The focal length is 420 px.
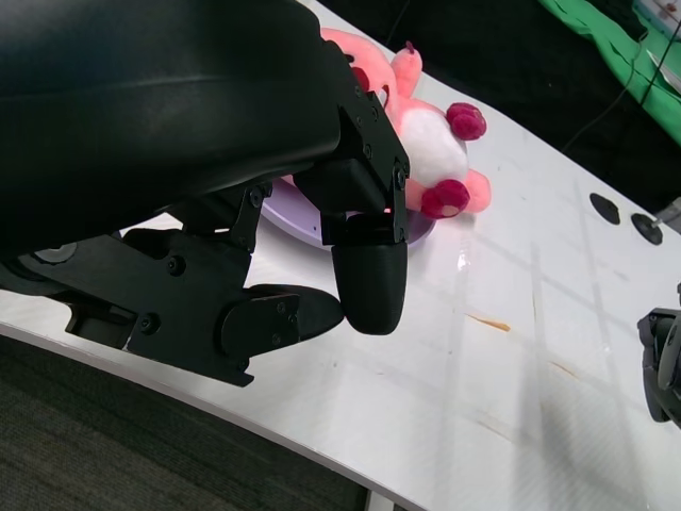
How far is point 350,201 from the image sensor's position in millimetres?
136

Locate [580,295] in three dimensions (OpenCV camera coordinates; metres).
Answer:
(0.266, 0.045, 0.476)

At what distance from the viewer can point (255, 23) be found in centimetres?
7.4

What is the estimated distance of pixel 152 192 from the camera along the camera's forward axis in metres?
0.063

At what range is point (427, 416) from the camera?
296 mm

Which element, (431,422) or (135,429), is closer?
(431,422)

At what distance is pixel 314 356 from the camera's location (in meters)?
0.282

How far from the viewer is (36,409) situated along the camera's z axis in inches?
30.93

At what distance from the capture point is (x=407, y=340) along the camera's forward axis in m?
0.326

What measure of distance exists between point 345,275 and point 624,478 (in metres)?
0.353

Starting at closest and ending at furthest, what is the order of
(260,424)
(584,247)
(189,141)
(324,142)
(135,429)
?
1. (189,141)
2. (324,142)
3. (260,424)
4. (584,247)
5. (135,429)

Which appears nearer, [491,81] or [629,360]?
[629,360]

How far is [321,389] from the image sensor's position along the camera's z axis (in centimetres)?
27.1

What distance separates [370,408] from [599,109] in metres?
0.946

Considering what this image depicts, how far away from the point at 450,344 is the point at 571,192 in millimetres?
412

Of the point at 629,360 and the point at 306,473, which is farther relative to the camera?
the point at 306,473

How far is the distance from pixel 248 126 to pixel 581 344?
452mm

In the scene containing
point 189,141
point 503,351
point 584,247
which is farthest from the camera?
point 584,247

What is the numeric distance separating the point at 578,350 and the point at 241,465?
74.2 cm

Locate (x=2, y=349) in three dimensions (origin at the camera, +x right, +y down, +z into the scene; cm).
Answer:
(-66.9, 18.4, 81.3)

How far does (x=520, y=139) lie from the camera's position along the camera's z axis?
0.645 meters

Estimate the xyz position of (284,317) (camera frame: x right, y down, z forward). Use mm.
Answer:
(-18, 18, 124)

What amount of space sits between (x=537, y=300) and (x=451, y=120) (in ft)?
0.722
